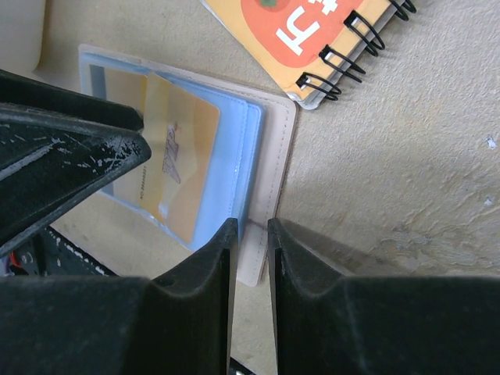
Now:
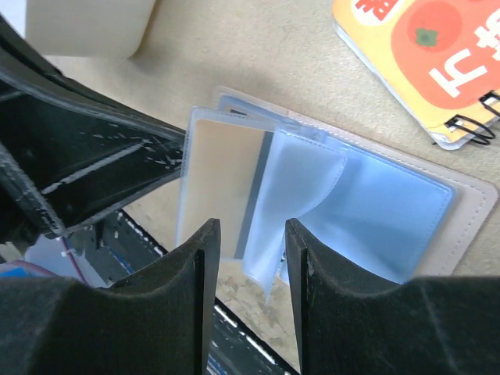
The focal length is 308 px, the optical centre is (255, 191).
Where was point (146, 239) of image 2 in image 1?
[87, 260]
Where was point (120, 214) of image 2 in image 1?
[58, 239]
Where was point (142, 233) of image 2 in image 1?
[82, 254]
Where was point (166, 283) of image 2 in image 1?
on the gripper
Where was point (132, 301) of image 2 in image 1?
on the gripper
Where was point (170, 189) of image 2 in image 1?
[98, 202]
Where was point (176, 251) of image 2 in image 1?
on the gripper
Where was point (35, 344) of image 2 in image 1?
on the gripper
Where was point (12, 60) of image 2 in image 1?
out of view
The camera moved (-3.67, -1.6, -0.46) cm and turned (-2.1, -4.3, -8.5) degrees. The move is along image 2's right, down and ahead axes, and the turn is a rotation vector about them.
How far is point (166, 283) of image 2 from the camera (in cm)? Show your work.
In image 1: it moves with the camera, so can't triangulate
Depth by eye: about 7.2 cm
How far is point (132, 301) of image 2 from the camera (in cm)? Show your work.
In image 1: it moves with the camera, so can't triangulate
Depth by eye: about 4.5 cm
